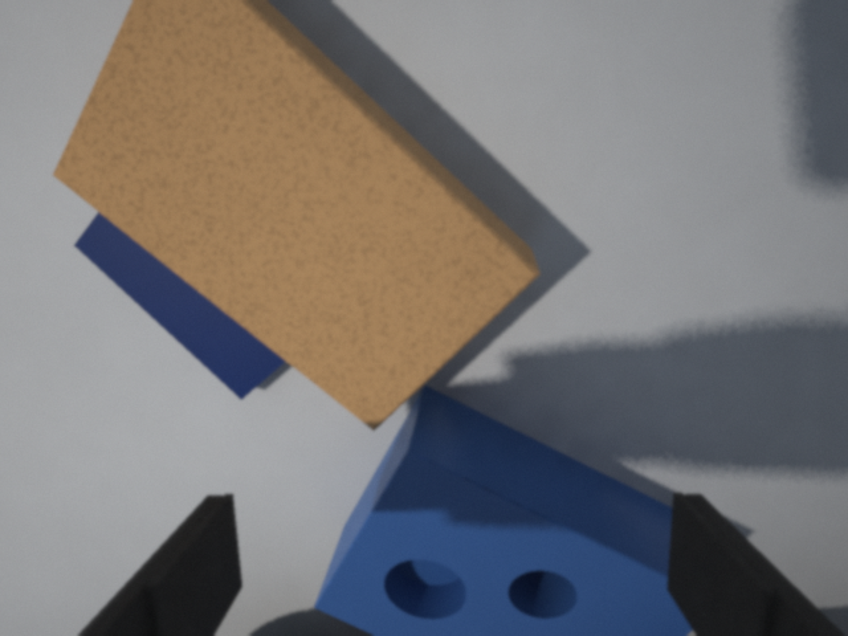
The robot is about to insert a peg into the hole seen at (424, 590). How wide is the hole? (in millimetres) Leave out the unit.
25
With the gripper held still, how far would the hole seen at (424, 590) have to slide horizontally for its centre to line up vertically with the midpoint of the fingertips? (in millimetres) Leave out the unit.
45
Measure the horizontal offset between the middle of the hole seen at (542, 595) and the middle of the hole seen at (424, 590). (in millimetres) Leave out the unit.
34
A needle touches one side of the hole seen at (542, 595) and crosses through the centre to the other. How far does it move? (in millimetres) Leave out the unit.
19
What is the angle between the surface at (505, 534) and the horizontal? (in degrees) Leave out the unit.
0
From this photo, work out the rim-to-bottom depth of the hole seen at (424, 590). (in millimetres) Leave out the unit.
12
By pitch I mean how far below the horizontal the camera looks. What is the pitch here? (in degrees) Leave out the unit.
67
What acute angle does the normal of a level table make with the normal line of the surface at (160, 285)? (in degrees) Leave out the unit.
0
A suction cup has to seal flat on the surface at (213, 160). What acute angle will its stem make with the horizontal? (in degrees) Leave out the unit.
90
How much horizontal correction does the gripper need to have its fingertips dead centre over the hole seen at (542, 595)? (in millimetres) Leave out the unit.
48
